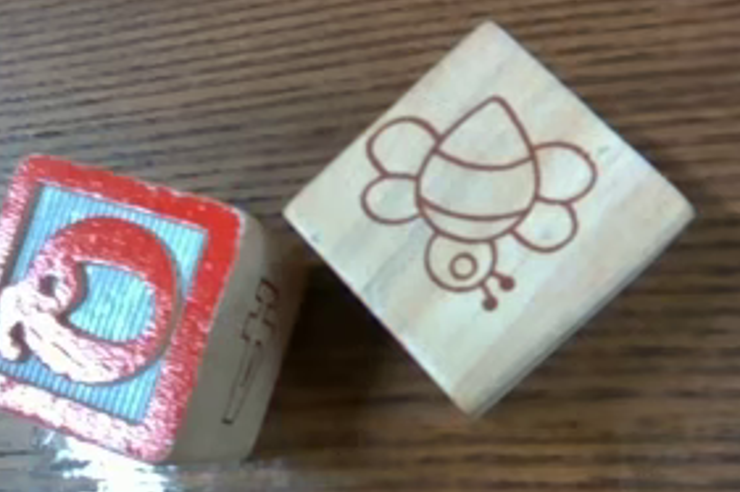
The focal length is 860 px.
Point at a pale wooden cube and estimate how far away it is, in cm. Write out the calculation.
Position in the image: (491, 211)
Edge pixels: (376, 317), (595, 116)
Span in the image = sqrt((595 - 376)^2 + (317 - 116)^2) = 297 px
Physical span: about 3.0 cm
Depth = focal length * physical span / span in the image = 860 * 3.0 / 297 = 8.7 cm
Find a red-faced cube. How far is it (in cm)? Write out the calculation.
Position in the image: (122, 340)
Edge pixels: (89, 441), (173, 189)
Span in the image = sqrt((173 - 89)^2 + (441 - 189)^2) = 266 px
Physical span: about 2.9 cm
Depth = focal length * physical span / span in the image = 860 * 2.9 / 266 = 9.4 cm
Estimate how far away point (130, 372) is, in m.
0.093
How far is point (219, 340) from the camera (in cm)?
9.5
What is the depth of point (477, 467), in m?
0.113
